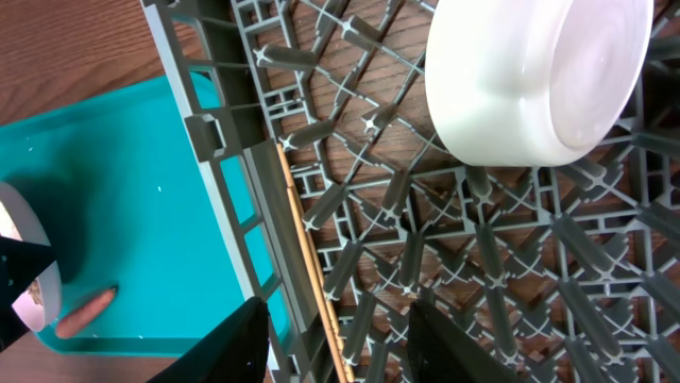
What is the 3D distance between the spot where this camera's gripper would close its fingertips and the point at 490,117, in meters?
0.108

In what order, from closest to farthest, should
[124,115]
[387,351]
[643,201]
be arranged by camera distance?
[643,201]
[387,351]
[124,115]

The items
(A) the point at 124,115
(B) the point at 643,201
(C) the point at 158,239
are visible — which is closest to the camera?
(B) the point at 643,201

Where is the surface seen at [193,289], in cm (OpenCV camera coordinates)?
(-16.2, 11.3, 38.8)

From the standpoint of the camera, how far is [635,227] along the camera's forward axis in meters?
0.236

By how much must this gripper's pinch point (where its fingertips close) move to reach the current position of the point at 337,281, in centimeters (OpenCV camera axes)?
(0.1, 2.8, 14.4)

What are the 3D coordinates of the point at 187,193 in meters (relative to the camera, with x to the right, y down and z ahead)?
(-0.153, 0.003, 0.353)

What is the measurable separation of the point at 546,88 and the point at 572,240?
129 millimetres

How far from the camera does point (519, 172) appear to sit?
0.826ft

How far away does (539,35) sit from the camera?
0.418 ft

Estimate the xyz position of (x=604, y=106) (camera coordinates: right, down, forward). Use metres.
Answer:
(0.126, -0.039, 0.161)

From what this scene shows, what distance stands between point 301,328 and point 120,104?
0.920 ft

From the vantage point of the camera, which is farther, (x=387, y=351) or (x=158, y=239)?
(x=158, y=239)

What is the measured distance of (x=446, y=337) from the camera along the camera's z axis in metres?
0.069

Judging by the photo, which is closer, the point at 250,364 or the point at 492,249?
the point at 250,364

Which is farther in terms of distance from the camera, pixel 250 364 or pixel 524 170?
pixel 524 170

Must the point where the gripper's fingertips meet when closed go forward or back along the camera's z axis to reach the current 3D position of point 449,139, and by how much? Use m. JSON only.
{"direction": "forward", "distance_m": 0.077}

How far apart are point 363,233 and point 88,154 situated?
1.045 feet

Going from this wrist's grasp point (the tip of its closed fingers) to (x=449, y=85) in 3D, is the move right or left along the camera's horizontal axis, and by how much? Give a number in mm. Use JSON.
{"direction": "right", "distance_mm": 50}

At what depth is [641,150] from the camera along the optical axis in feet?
0.728

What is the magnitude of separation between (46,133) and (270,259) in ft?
1.052

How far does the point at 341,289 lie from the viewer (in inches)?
9.30

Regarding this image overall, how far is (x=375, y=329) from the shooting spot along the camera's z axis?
327mm

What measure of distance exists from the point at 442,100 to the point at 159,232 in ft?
1.118

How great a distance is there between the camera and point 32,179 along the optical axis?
41.4cm

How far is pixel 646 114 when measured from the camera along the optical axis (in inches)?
8.61

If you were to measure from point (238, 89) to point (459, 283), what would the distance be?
0.792 feet
